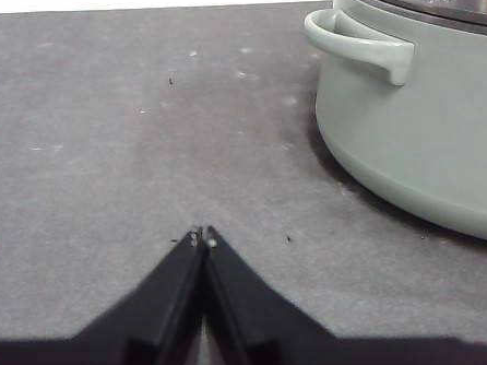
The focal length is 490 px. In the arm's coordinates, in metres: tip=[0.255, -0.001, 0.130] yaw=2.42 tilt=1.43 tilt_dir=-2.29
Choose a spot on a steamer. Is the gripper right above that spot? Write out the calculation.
Steamer: pixel (440, 126)
Spot straight below the gripper: below the image
Gap right in the image ≈ 0.125 m
Gap up in the image ≈ 0.134 m
Image right, in the arm's axes = (cos(yaw), sin(yaw)) = (cos(2.42), sin(2.42)) = (-0.751, 0.661)
Image up, in the arm's axes = (-sin(yaw), cos(yaw)) = (-0.661, -0.751)
Move = gap right × image right + gap up × image up = 0.125 × (-0.751, 0.661) + 0.134 × (-0.661, -0.751) = (-0.182, -0.018) m
Target = tip + move = (0.255, -0.001) + (-0.182, -0.018) = (0.073, -0.019) m
Distance to move = √((-0.182)² + (-0.018)²) = 0.183 m
Lined up (within 0.02 m)? 0.183 ≥ 0.02, so no
